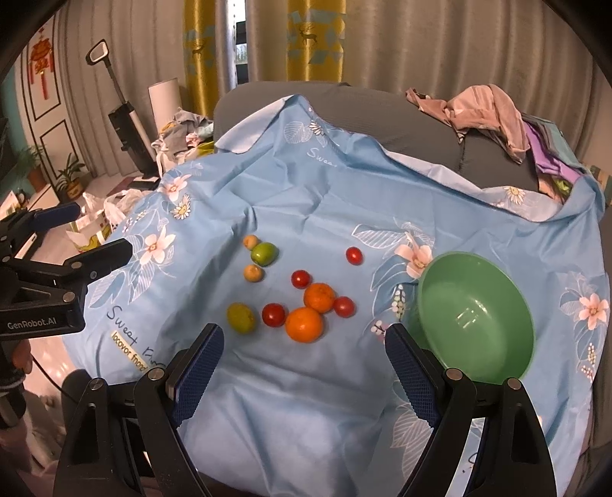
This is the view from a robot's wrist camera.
The spot at pixel x=280, y=200 sits 440 millimeters from the camera.
Along the camera's viewing axis, the spot at pixel x=189, y=262 is 368 millimeters out.
The depth of the spot at pixel x=347, y=135 is 517 millimeters.
distance from the spot at pixel x=347, y=135 to the spot at pixel x=257, y=202 is roughly 286 millimeters
Taking depth into account, the spot at pixel x=438, y=120 and the spot at pixel x=189, y=262 are 687 millimeters apart.
The estimated depth of the spot at pixel x=257, y=202 from the camera is 458 millimeters.
